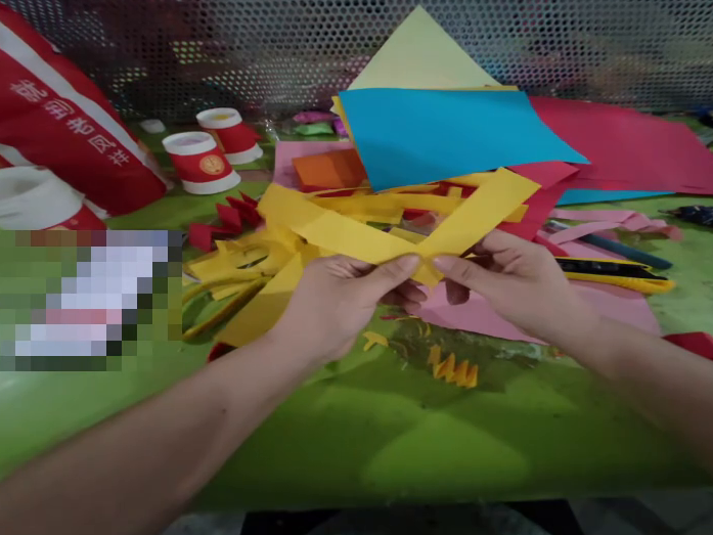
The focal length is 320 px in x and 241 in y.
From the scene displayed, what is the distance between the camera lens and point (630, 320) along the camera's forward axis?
270mm

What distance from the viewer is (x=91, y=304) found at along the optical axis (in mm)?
310

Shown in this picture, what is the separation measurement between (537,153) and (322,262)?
14.88 inches

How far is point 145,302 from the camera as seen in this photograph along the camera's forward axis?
12.99 inches

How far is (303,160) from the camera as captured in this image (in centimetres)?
41.5

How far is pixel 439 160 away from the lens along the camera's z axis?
1.243 ft

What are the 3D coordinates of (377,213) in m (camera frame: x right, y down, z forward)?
(0.025, -0.084, 0.366)

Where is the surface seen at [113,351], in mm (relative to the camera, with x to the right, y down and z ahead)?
(-223, 100, 328)

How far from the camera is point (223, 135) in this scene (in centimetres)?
42.6

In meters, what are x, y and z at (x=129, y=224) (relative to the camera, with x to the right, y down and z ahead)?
(-0.261, -0.068, 0.391)

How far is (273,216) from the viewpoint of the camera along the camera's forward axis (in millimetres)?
321

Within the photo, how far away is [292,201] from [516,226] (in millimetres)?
235

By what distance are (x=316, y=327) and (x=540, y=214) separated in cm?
29.8

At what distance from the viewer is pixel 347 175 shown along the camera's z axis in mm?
401

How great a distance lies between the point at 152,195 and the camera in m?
0.410

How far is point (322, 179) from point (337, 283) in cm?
26.0
